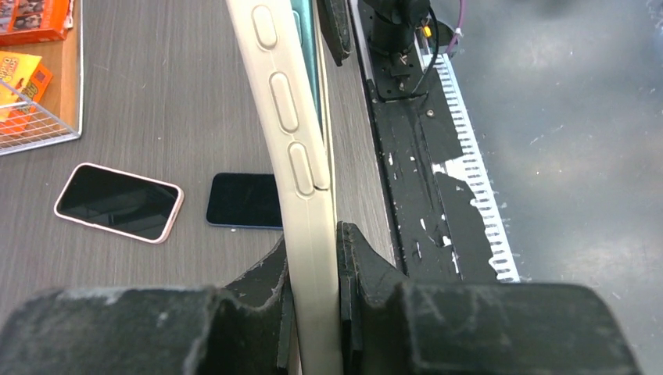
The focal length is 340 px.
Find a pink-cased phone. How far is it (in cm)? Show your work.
Position in the image: (119, 201)
Opposite edges: (111, 232), (127, 173)
Size in the image = √((127 − 111)² + (232 − 173)²) = 61 px
Physical size ≈ 7.7 cm
Distance from the camera = focal length × physical size ÷ size in the image = 340 × 7.7 ÷ 61 = 42.9 cm
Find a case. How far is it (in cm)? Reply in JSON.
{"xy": [301, 156], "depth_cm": 8.1}
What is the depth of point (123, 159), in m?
0.453
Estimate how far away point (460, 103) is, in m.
0.475
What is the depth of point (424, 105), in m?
0.473
